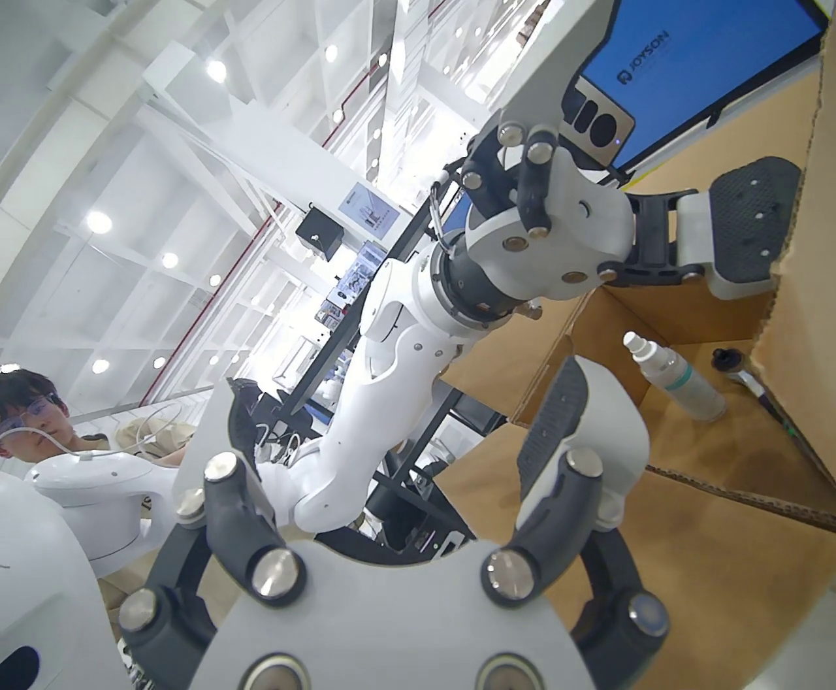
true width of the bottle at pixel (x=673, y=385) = 3.9 cm
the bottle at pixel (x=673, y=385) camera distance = 31.3 cm
